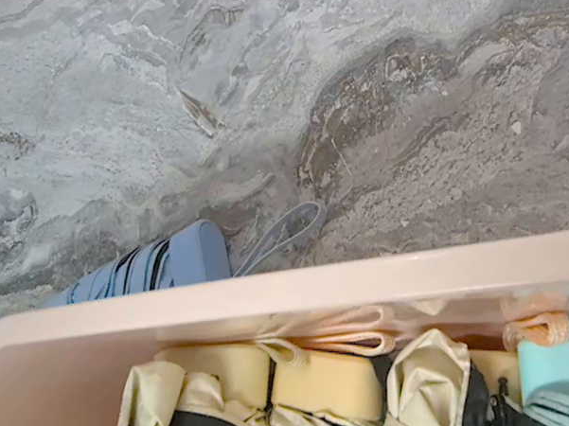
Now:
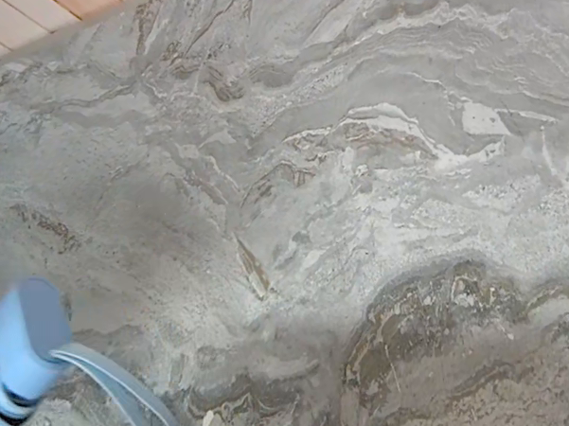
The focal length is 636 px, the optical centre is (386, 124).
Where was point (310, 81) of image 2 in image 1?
out of view
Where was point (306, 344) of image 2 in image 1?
[259, 162]
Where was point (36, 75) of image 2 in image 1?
out of view
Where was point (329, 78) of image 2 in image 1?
out of view
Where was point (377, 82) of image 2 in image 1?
out of view
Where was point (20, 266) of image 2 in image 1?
out of view
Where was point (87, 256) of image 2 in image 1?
[43, 154]
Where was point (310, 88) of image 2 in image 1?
out of view
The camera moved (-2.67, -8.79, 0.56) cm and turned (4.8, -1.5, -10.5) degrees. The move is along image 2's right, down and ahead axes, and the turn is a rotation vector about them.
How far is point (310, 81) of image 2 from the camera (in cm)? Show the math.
Same point in image 1: out of view, so can't triangulate
Depth by eye ≈ 49.8 cm
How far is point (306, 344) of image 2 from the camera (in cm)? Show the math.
Same point in image 1: (259, 162)
Lens distortion: small, but non-square pixels can throw off triangulation
Depth by eye ≈ 40.6 cm
